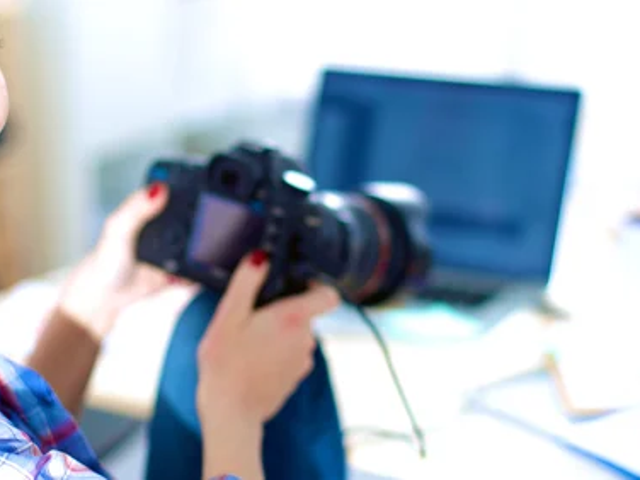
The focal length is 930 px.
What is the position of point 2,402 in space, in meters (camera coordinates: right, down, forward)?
(-0.24, 0.12, 0.70)

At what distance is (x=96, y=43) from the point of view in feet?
7.82

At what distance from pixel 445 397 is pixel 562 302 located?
32cm

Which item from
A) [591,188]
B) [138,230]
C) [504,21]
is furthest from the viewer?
[504,21]

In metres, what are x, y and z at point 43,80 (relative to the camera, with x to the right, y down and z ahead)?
(-0.73, -0.42, 2.44)

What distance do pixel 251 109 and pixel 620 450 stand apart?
5.25 feet

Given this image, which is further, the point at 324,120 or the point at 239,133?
the point at 239,133

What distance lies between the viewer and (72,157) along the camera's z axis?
2.50 metres

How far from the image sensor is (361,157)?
51.0 inches

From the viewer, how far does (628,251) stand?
1.11 metres

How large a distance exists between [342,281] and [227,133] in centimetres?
137

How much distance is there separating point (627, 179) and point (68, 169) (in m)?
1.45

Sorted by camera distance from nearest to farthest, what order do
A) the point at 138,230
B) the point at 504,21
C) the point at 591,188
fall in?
the point at 138,230 → the point at 591,188 → the point at 504,21

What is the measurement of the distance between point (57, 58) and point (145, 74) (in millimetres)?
229

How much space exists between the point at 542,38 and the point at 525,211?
106 cm

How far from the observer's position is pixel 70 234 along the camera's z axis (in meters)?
2.59

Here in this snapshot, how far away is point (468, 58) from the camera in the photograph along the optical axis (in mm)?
2232

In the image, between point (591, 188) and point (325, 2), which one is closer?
point (591, 188)

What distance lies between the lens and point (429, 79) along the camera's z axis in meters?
1.25

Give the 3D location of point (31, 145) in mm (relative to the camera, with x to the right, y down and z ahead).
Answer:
(-775, -254, 2485)

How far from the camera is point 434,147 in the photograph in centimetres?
126

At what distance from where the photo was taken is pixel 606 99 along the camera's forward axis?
2.10 m

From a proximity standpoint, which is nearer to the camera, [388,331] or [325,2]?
[388,331]
